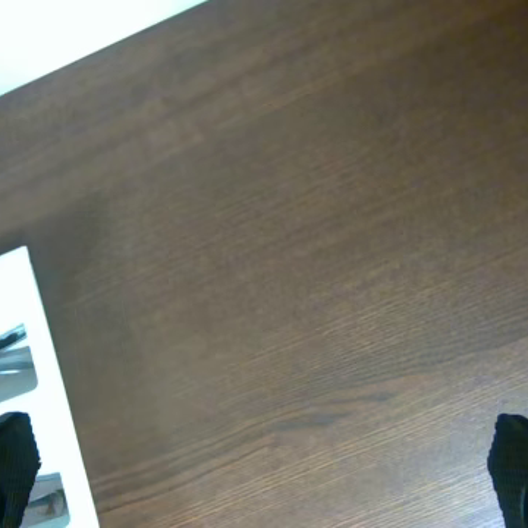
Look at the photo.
Operator: Measure how far the slim metal utensil handle at <13, 336> is from the gripper's fingertips.
Robot: Approx. 38.6 cm
